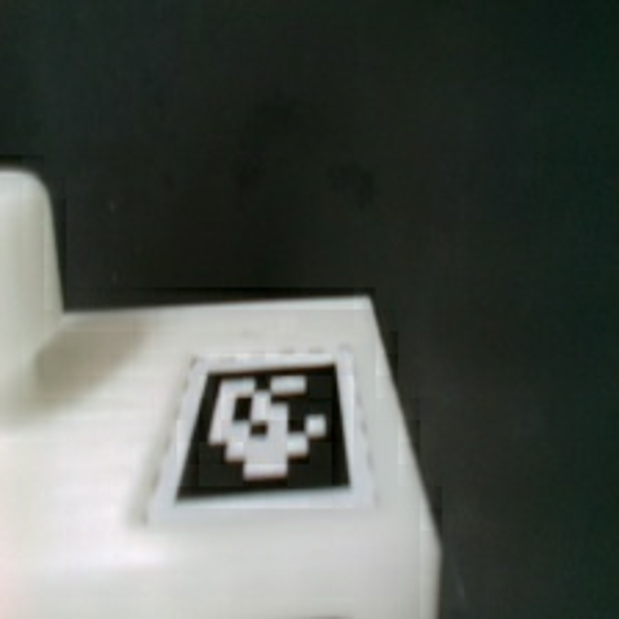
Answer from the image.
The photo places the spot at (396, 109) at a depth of 129 mm.
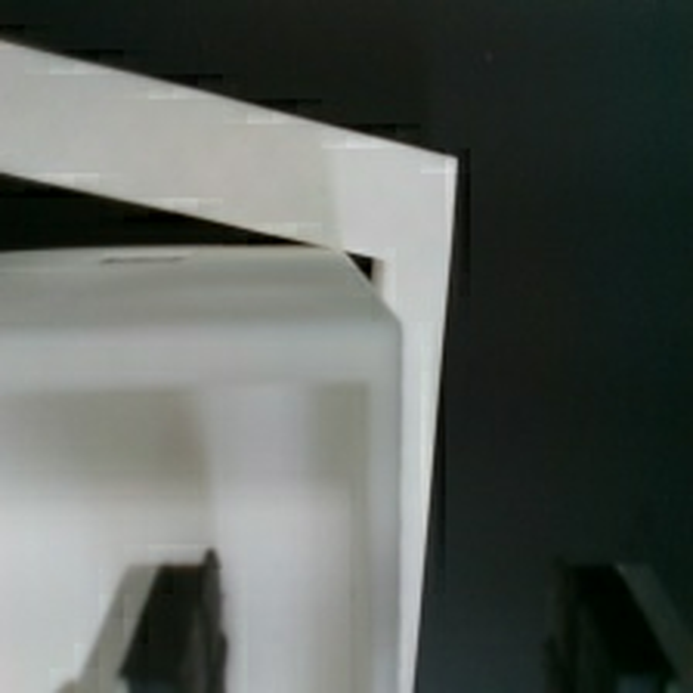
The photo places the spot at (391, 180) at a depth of 148 mm.
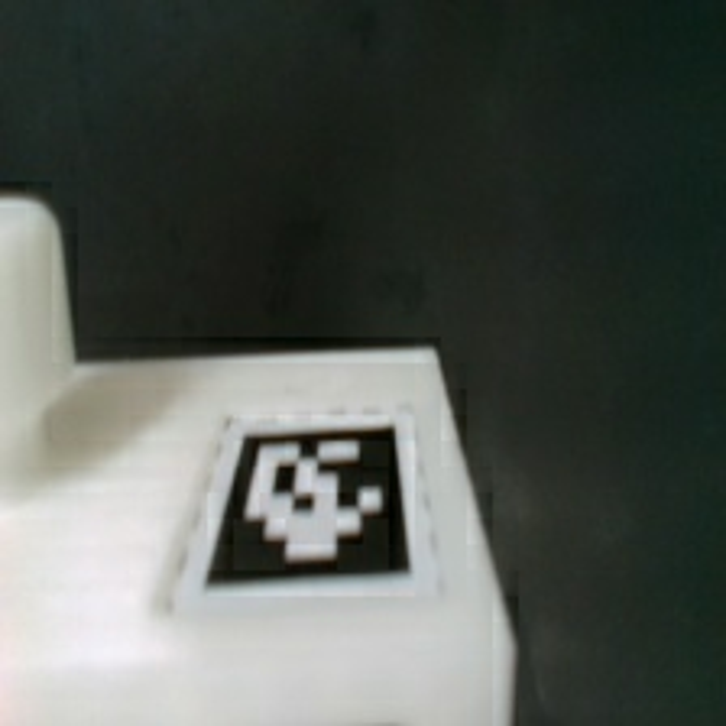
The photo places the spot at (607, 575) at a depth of 155 mm.
